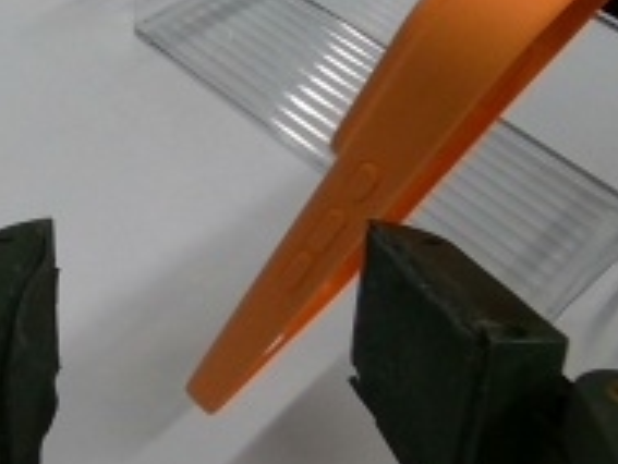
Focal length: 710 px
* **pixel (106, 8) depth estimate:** 15.3 inches.
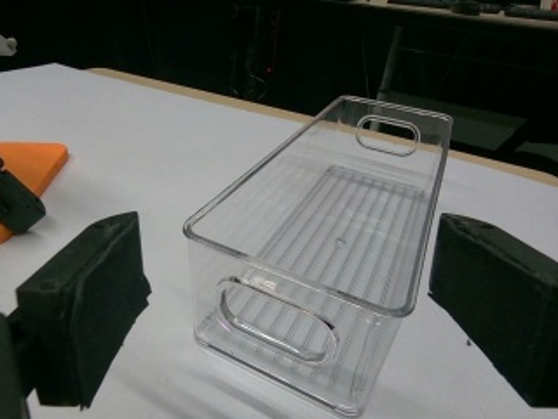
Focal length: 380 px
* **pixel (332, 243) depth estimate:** 11.3 inches.
